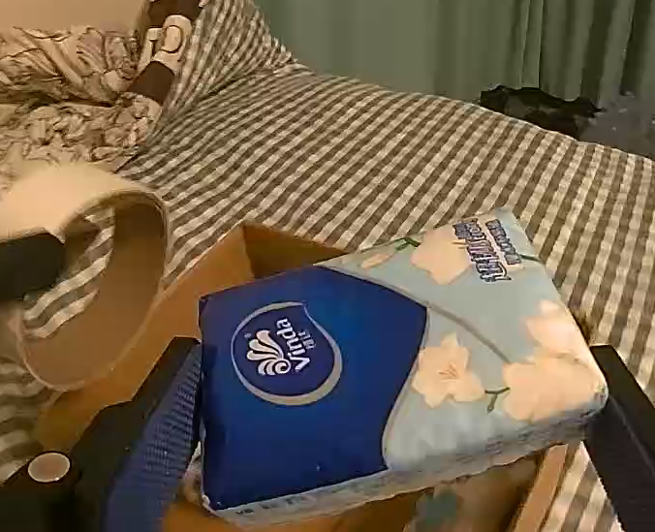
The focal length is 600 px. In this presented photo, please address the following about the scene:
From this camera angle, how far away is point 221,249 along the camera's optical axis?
354 mm

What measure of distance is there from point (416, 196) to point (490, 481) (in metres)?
0.298

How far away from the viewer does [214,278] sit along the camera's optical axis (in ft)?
1.161

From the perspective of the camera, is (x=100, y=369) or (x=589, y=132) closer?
(x=100, y=369)

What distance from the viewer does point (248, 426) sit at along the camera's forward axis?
10.4 centimetres

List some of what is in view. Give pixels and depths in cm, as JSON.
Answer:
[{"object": "blue Vinda tissue pack", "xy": [394, 373], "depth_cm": 10.5}]

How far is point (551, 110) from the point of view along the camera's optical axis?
2.013m

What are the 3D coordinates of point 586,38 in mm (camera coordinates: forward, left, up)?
(1924, -942, 821)

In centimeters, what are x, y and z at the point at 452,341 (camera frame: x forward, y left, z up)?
(10.7, -2.2, -1.4)

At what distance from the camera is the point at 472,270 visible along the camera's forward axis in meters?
0.116

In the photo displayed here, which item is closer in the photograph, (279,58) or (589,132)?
(279,58)

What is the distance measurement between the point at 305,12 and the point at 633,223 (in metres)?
0.904

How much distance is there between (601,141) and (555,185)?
1257 mm

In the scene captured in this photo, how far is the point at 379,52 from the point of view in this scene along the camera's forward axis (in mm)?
1400

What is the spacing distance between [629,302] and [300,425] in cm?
37.4

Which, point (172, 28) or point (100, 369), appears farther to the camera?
point (172, 28)

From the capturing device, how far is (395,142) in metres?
0.597

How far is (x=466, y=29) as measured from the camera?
1764mm
